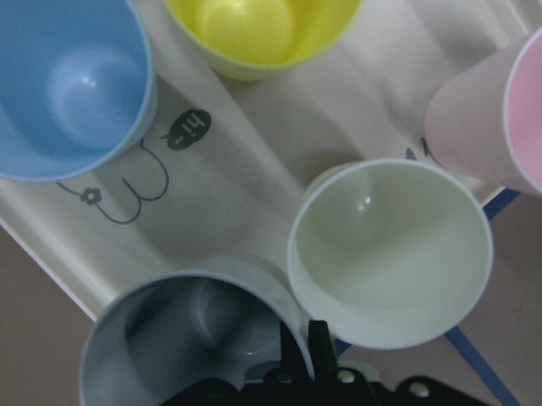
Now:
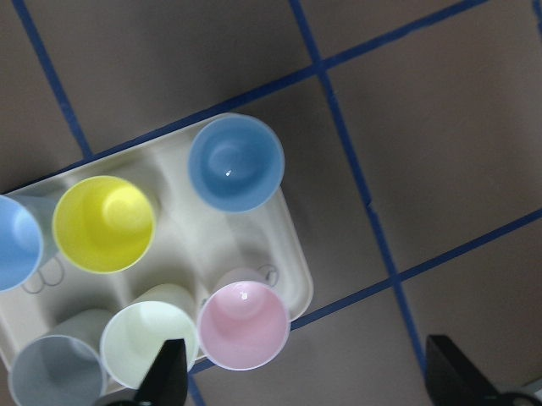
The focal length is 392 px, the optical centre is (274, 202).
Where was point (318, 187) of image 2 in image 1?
out of view
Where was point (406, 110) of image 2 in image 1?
out of view
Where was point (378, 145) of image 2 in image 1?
out of view
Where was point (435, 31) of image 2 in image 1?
out of view
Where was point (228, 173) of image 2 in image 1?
out of view
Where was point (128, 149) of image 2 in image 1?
out of view
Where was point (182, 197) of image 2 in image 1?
out of view
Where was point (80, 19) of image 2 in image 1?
out of view
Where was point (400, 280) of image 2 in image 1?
out of view
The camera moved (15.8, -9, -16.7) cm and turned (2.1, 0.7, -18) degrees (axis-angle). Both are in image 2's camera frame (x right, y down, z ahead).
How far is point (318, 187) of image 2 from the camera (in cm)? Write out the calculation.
Same point in image 1: out of view, so can't triangulate
Depth ≈ 40.3 cm
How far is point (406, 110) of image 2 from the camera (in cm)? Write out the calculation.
Same point in image 1: out of view, so can't triangulate
Depth ≈ 40.6 cm
